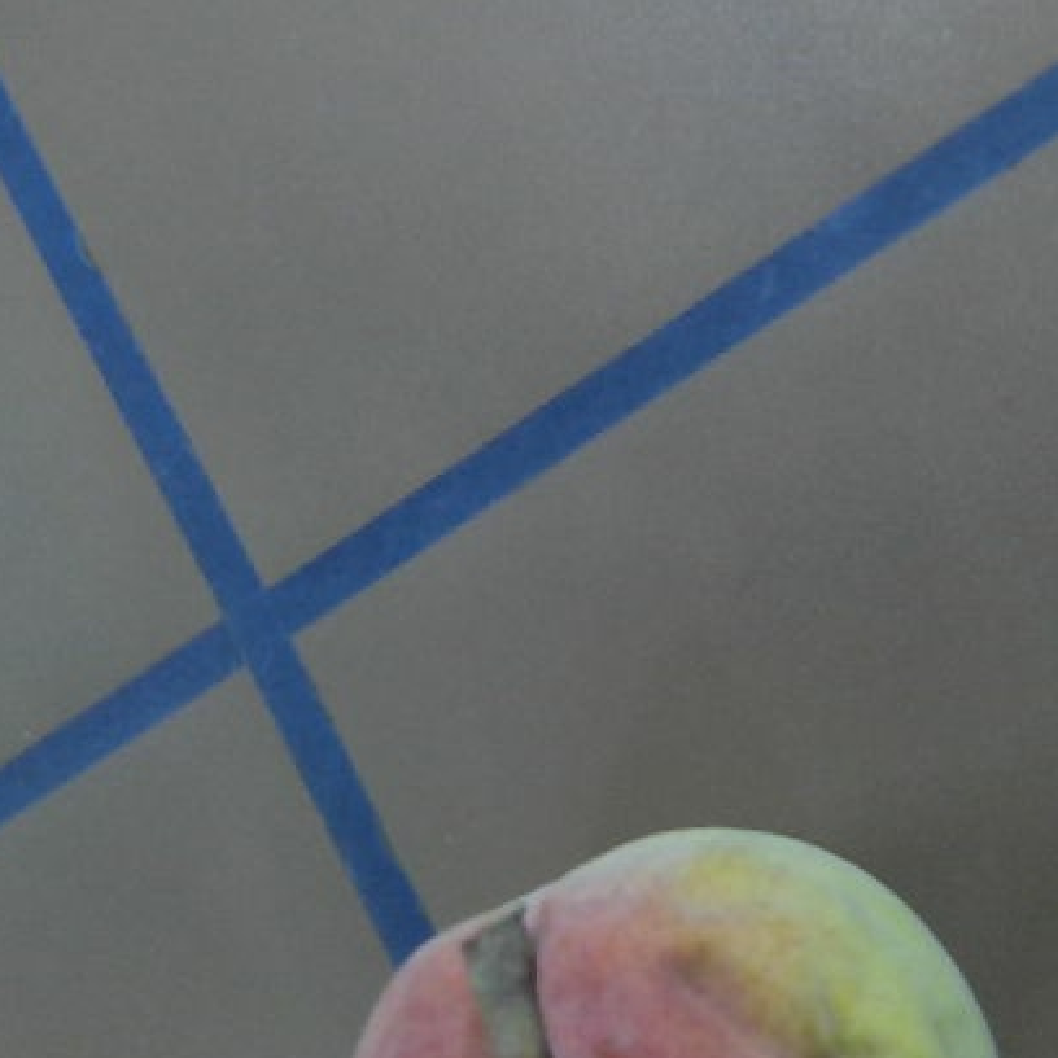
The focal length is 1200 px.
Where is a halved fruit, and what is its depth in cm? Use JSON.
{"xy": [680, 986], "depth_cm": 13.0}
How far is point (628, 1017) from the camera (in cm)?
12.9
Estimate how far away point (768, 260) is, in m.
0.198
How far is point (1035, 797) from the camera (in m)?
0.179
